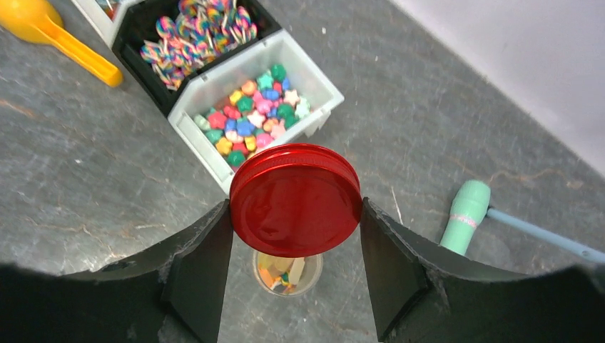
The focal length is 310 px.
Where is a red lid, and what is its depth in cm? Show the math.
Position in the image: (295, 193)
Edge pixels: (230, 200), (361, 200)
Span in pixels = 361 - 230 = 131 px
Physical span ~ 5.9 cm
Depth = focal length * physical span / span in pixels = 310 * 5.9 / 131 = 14.0 cm
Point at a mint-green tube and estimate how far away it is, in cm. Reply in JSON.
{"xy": [471, 200], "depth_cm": 42.7}
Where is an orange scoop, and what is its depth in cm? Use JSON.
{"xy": [30, 18], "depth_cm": 37.5}
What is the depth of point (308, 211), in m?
0.144
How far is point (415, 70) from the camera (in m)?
0.521
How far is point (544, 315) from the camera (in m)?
0.041
